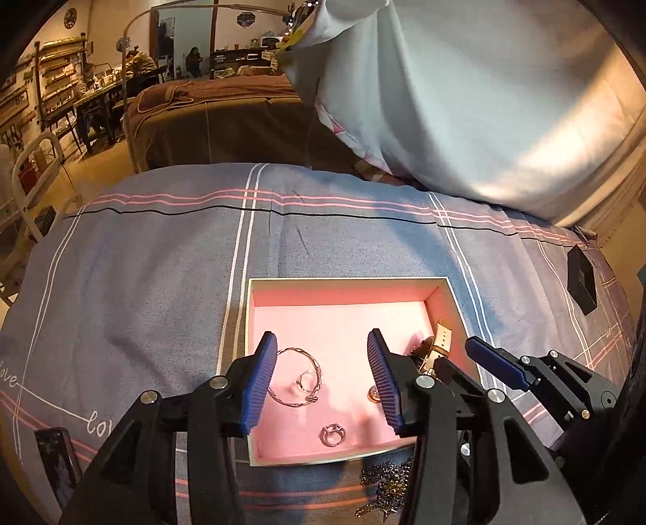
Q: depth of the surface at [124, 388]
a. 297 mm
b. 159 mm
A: b
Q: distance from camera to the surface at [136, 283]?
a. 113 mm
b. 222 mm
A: b
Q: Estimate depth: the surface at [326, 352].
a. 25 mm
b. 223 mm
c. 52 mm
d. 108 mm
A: b
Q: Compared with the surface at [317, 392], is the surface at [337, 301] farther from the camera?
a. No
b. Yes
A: b
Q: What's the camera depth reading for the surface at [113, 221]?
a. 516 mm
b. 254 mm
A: b
